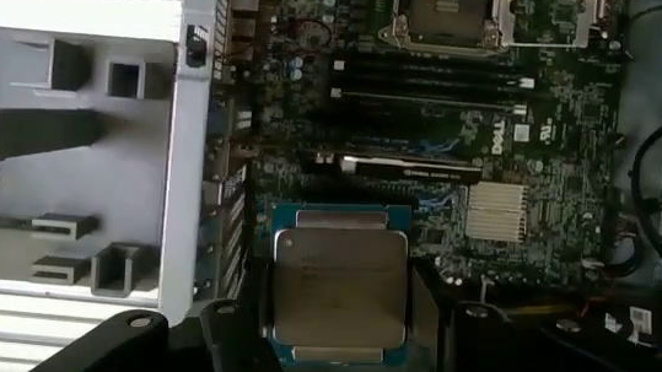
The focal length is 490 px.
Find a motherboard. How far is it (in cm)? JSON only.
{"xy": [430, 65], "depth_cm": 37.5}
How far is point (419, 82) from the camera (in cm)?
37.6
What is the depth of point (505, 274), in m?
0.381
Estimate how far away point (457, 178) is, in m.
0.311
